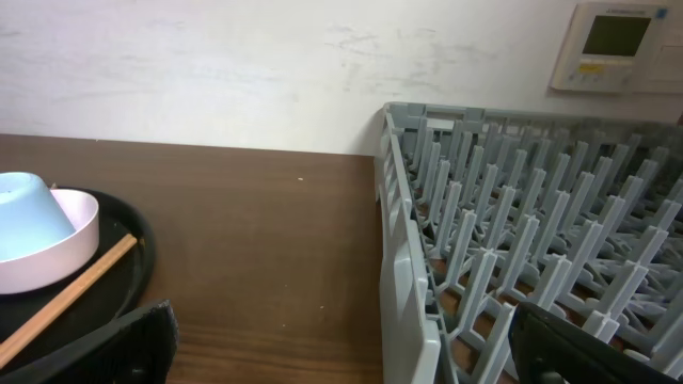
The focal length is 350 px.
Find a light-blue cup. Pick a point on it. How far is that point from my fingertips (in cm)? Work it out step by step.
Where the fingertips would meet: pixel (337, 317), depth ≈ 9.5 cm
Light-blue cup: pixel (36, 225), depth ≈ 30.3 cm
Forward = object depth − fingertip depth = 30.3 − 9.5 = 20.8 cm
Right of the fingertips ≈ -26.6 cm
Down from the fingertips ≈ -0.4 cm
Straight-line distance = √(forward² + right² + down²) = √(20.8² + (-26.6)² + (-0.4)²) = 33.8 cm
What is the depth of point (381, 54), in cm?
54.5
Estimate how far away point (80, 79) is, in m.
0.572
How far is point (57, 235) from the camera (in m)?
0.319
